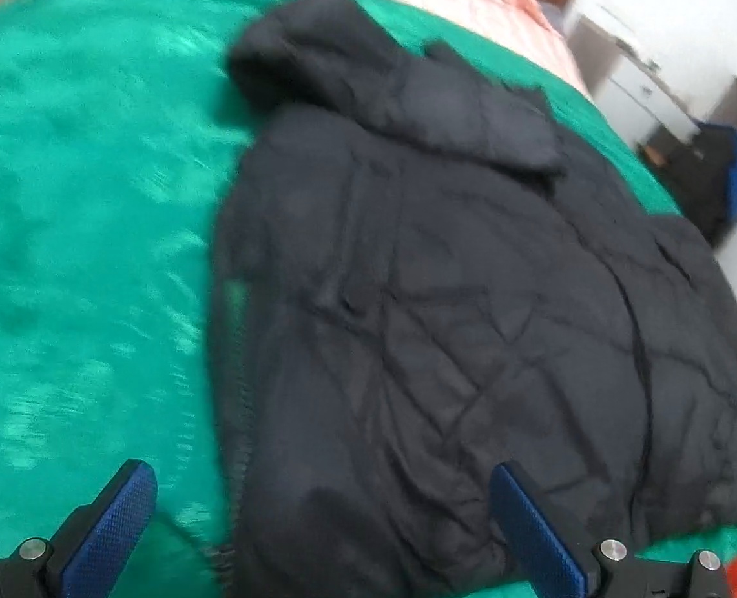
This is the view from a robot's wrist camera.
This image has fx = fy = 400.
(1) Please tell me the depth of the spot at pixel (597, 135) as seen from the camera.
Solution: Approx. 74.3 cm.
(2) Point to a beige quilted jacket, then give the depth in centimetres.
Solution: I can't see the beige quilted jacket here.
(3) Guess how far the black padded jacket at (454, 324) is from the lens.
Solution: Approx. 19.1 cm.
